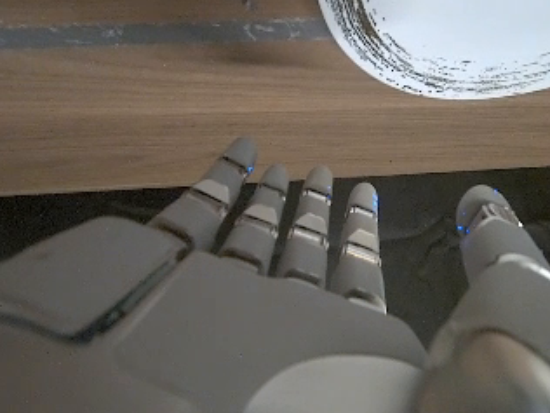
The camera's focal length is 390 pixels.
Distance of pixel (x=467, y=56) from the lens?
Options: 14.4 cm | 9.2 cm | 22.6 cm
22.6 cm

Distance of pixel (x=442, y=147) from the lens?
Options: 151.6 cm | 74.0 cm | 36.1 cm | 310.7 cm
36.1 cm

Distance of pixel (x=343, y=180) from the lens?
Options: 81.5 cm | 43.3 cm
43.3 cm

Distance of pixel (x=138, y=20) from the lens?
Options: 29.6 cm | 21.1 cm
21.1 cm

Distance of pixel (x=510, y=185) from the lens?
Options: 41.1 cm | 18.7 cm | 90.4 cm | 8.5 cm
41.1 cm

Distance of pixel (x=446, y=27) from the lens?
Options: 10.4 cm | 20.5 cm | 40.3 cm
20.5 cm

